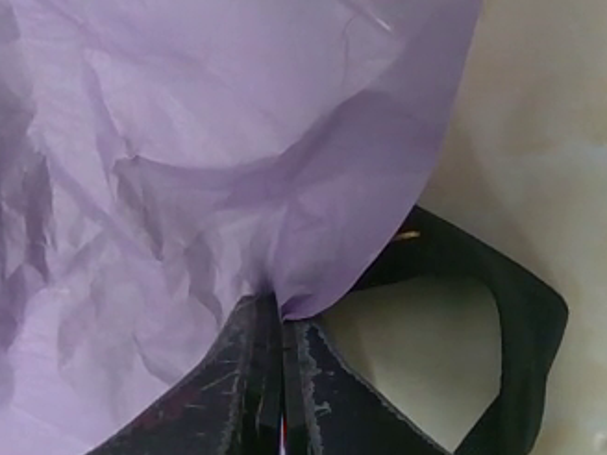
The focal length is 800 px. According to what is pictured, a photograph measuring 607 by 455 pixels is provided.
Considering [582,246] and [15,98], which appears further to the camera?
[15,98]

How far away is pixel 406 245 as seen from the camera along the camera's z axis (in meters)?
0.136

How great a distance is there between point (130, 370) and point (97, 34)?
0.222 feet

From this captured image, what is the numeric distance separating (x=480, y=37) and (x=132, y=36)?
6.0 centimetres

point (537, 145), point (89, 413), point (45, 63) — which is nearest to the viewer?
point (537, 145)

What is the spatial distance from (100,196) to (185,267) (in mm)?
22

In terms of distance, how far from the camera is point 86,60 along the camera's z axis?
5.78 inches

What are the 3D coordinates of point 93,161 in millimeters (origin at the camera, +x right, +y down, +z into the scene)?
(-40, -13, 152)

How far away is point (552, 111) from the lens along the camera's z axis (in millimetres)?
125

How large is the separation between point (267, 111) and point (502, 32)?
0.040 meters

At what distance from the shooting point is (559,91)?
124mm

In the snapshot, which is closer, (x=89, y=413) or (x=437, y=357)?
(x=437, y=357)

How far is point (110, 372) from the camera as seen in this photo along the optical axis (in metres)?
0.166

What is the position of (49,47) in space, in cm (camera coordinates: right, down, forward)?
(-4.8, -3.4, 15.0)

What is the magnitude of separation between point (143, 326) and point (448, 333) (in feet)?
0.198

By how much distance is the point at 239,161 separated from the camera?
13.9cm

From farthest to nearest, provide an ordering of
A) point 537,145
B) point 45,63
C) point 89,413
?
point 89,413 → point 45,63 → point 537,145

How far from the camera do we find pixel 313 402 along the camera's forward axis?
0.307 ft

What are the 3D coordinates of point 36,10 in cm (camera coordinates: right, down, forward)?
(-5.0, -4.1, 14.8)

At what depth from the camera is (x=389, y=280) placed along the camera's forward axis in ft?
0.456

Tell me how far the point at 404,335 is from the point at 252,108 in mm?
48

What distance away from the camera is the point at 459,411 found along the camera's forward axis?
143mm
